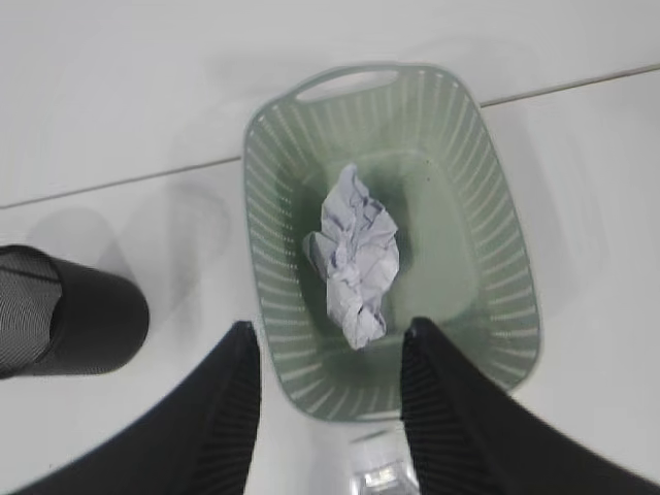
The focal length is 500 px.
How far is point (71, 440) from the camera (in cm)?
38.4
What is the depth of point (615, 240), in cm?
36.0
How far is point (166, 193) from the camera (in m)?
0.425
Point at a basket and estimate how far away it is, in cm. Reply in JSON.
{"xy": [406, 123], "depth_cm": 36.9}
